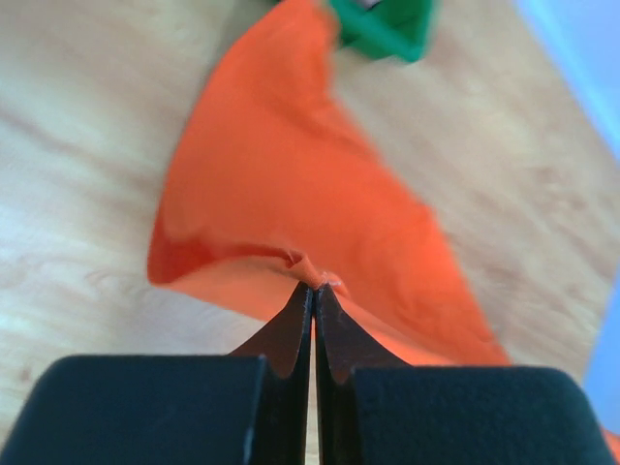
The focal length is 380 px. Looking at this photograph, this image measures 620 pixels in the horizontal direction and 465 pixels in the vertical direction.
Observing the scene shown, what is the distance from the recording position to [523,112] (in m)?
0.55

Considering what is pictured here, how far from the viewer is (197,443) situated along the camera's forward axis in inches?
1.14

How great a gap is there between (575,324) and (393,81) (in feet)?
1.97

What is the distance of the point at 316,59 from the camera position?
1.105ft

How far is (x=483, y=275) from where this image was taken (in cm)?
54.0

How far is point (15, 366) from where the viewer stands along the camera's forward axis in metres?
0.27

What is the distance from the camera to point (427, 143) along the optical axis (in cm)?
45.6

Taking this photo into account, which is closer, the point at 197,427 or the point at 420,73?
the point at 197,427

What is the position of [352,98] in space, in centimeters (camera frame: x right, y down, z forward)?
(3.7, -14.3, 39.3)

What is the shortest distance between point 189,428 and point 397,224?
408mm

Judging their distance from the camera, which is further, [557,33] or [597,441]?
[557,33]

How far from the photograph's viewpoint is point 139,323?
30.7 cm

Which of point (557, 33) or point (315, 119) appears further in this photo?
point (557, 33)

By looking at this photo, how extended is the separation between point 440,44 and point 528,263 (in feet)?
1.20

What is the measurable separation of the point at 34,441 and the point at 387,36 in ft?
1.21

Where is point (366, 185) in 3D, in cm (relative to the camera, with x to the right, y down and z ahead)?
(5.2, -5.2, 39.3)

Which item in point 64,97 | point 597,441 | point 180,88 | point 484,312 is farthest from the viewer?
point 484,312

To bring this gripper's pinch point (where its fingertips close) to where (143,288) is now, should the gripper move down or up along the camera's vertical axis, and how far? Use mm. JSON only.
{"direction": "down", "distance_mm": 23}

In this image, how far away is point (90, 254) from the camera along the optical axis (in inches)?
11.18

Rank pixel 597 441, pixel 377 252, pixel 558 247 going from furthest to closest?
pixel 558 247, pixel 377 252, pixel 597 441

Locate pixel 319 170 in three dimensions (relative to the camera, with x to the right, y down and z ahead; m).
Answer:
(0.002, -0.063, 0.363)

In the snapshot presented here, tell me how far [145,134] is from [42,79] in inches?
2.85

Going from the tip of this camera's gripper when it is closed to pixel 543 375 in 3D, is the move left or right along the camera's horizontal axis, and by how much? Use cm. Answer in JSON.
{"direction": "right", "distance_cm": 2.1}

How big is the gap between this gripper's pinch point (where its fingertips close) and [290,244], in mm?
211

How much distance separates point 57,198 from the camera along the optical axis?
10.61 inches

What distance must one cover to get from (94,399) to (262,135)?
31.8 centimetres

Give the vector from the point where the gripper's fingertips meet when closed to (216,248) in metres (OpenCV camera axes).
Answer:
(-0.083, -0.009, 0.170)
